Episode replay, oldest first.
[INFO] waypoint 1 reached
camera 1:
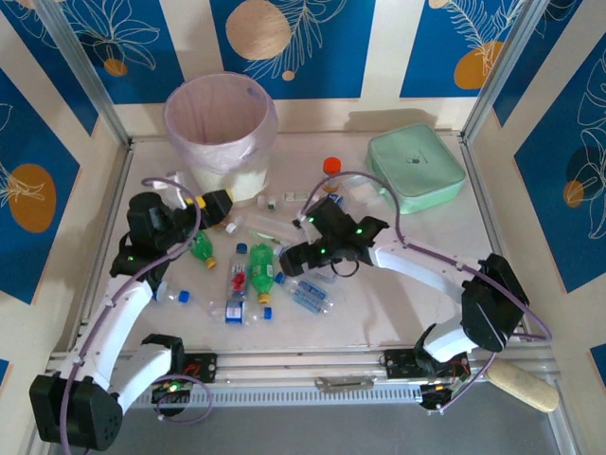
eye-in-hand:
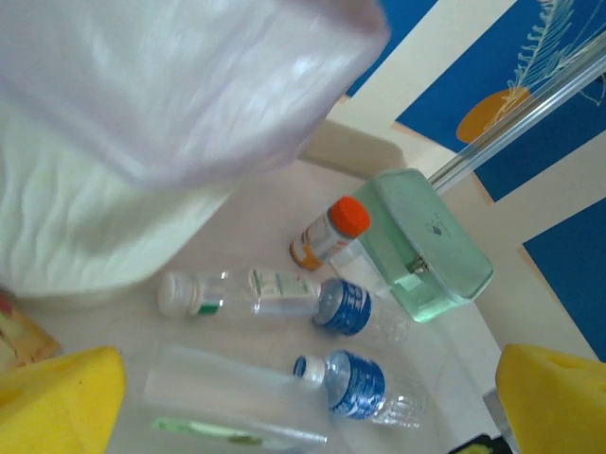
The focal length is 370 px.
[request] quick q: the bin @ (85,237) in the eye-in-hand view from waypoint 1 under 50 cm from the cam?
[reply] yep
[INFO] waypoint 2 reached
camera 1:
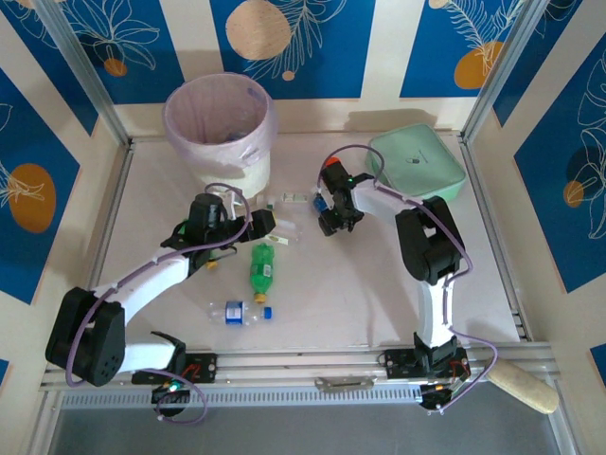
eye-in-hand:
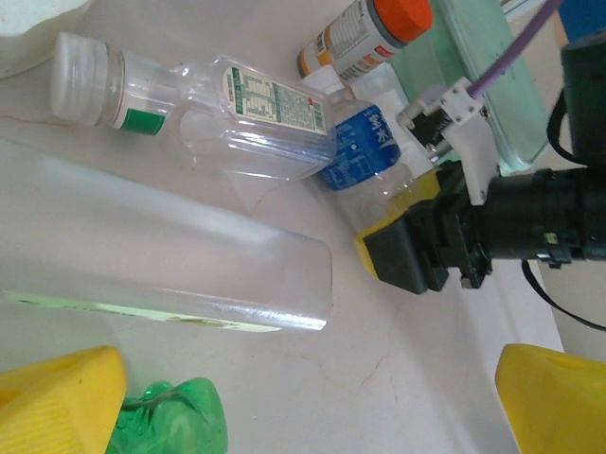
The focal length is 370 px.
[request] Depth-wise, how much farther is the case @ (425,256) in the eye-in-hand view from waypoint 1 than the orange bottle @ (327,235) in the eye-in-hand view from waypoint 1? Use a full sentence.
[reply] How much farther the case @ (425,256) in the eye-in-hand view from waypoint 1 is than the orange bottle @ (327,235) in the eye-in-hand view from waypoint 1 from the camera: 9.7 cm.
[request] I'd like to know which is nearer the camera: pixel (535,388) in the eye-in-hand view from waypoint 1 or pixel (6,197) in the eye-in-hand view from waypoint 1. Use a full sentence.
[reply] Comparing pixel (535,388) in the eye-in-hand view from waypoint 1 and pixel (6,197) in the eye-in-hand view from waypoint 1, the smaller distance from the camera belongs to pixel (535,388) in the eye-in-hand view from waypoint 1.
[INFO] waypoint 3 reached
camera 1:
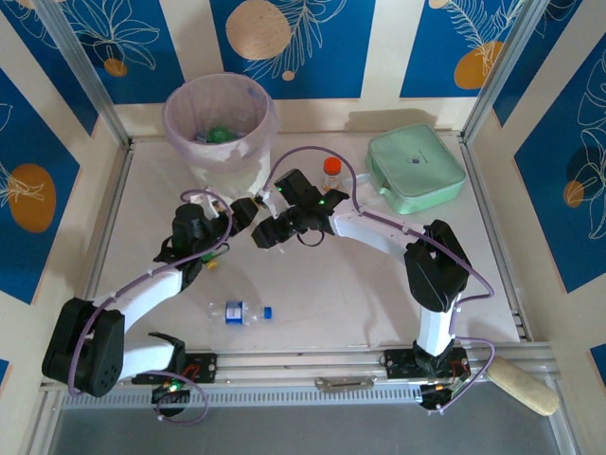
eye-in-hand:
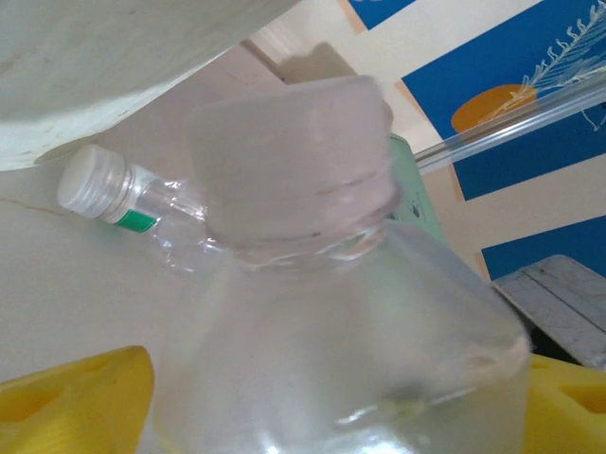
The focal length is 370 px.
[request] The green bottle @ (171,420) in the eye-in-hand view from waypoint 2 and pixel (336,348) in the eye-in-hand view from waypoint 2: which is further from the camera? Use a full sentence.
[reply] Comparing the green bottle @ (171,420) in the eye-in-hand view from waypoint 2 with pixel (336,348) in the eye-in-hand view from waypoint 2, the object at greater depth is pixel (336,348) in the eye-in-hand view from waypoint 2.
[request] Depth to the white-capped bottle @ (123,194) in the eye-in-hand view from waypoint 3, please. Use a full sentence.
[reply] The distance between the lens and the white-capped bottle @ (123,194) in the eye-in-hand view from waypoint 3 is 21.0 cm.
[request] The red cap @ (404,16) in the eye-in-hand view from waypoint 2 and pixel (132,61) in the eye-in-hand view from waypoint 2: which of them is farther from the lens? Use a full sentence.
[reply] Of the pair the red cap @ (404,16) in the eye-in-hand view from waypoint 2 and pixel (132,61) in the eye-in-hand view from waypoint 2, the one farther out is the red cap @ (404,16) in the eye-in-hand view from waypoint 2.
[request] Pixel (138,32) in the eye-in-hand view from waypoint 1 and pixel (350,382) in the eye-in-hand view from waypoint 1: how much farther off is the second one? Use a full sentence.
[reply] Subtracting the depth of pixel (138,32) in the eye-in-hand view from waypoint 1 from that of pixel (350,382) in the eye-in-hand view from waypoint 1 gives 25.2 cm.
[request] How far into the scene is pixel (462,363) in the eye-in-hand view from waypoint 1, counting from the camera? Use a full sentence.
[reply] Seen from the camera, pixel (462,363) in the eye-in-hand view from waypoint 1 lies at a depth of 61.8 cm.
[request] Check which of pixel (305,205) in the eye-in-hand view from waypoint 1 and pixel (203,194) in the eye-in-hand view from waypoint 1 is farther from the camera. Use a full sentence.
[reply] Checking pixel (305,205) in the eye-in-hand view from waypoint 1 against pixel (203,194) in the eye-in-hand view from waypoint 1, the farther from the camera turns out to be pixel (305,205) in the eye-in-hand view from waypoint 1.
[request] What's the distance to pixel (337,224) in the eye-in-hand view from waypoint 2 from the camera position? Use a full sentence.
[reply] The z-distance from the camera to pixel (337,224) in the eye-in-hand view from waypoint 2 is 31.9 cm.
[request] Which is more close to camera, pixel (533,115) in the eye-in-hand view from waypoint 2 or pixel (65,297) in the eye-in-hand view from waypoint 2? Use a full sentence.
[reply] Of the two, pixel (533,115) in the eye-in-hand view from waypoint 2 and pixel (65,297) in the eye-in-hand view from waypoint 2, the one nearest the camera is pixel (65,297) in the eye-in-hand view from waypoint 2.
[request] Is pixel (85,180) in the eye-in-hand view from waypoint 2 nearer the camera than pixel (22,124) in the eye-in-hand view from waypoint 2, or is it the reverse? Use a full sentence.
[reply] Comparing pixel (85,180) in the eye-in-hand view from waypoint 2 with pixel (22,124) in the eye-in-hand view from waypoint 2, the nearer to the camera is pixel (85,180) in the eye-in-hand view from waypoint 2.
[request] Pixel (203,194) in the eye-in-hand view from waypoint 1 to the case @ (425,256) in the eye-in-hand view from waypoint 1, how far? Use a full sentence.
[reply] Pixel (203,194) in the eye-in-hand view from waypoint 1 and the case @ (425,256) in the eye-in-hand view from waypoint 1 are 43.0 cm apart.
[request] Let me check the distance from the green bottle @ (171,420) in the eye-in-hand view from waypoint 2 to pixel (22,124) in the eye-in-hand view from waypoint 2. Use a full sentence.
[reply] distance from the green bottle @ (171,420) in the eye-in-hand view from waypoint 2 to pixel (22,124) in the eye-in-hand view from waypoint 2 is roughly 16.1 cm
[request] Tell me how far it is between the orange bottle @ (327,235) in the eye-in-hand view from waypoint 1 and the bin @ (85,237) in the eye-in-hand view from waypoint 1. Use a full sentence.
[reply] The segment joining the orange bottle @ (327,235) in the eye-in-hand view from waypoint 1 and the bin @ (85,237) in the eye-in-hand view from waypoint 1 has a length of 29.7 cm.
